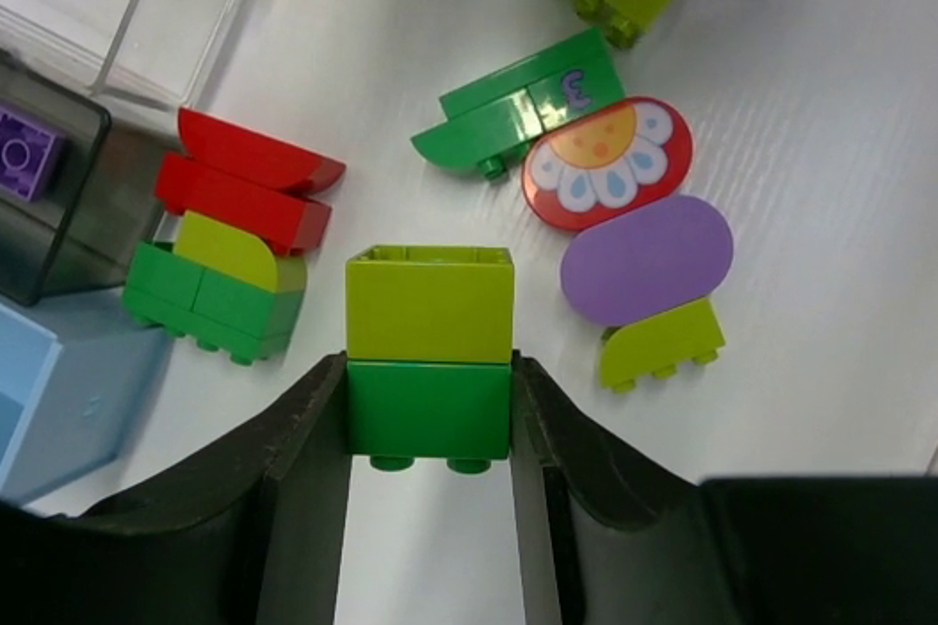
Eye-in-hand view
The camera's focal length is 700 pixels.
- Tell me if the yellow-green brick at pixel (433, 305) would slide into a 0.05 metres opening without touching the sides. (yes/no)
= yes
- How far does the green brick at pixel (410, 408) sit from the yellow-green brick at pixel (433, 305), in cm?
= 2.1
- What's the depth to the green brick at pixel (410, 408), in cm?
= 13.3
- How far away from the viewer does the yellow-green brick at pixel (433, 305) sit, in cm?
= 13.0
